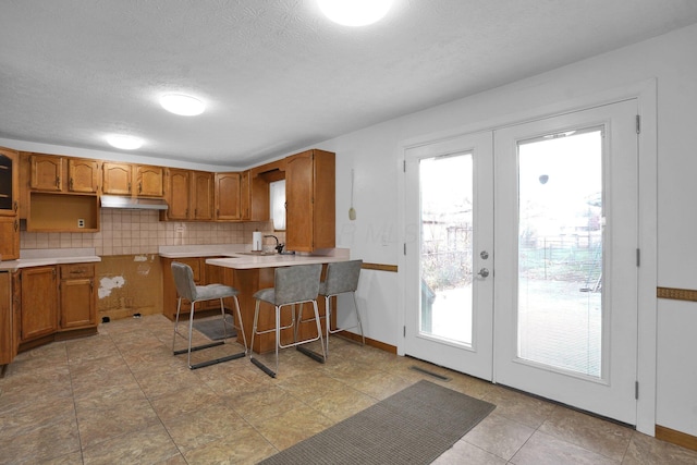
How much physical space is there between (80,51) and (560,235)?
11.3ft

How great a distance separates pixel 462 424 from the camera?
2240 millimetres

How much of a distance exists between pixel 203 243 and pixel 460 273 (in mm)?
4374

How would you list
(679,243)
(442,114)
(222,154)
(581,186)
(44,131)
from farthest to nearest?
(222,154) > (44,131) > (442,114) > (581,186) > (679,243)

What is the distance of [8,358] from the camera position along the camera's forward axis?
120 inches

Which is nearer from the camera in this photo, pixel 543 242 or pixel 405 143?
pixel 543 242

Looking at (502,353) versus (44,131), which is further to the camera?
(44,131)

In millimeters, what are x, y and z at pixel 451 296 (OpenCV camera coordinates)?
(926, 578, 3109)

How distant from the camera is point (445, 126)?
10.2 feet

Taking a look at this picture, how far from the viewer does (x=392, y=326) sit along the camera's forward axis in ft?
11.7

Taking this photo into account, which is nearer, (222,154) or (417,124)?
(417,124)

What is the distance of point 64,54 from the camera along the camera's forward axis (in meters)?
2.23

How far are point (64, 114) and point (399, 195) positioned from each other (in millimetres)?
3338

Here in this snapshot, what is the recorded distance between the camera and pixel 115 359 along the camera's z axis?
134 inches

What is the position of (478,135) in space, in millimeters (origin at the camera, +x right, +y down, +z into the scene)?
(1080, -804, 2867)

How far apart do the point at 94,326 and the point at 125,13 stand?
383 centimetres

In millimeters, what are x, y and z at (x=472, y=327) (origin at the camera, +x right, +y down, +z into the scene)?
(1051, 806, 2938)

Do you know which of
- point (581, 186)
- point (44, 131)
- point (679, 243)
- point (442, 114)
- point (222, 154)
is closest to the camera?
point (679, 243)

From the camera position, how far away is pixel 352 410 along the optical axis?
2.43 metres

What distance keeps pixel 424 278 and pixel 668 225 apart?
1.79 metres

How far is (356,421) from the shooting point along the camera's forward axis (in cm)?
227

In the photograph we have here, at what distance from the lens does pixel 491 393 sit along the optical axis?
8.68 feet

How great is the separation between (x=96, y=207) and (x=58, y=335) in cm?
167
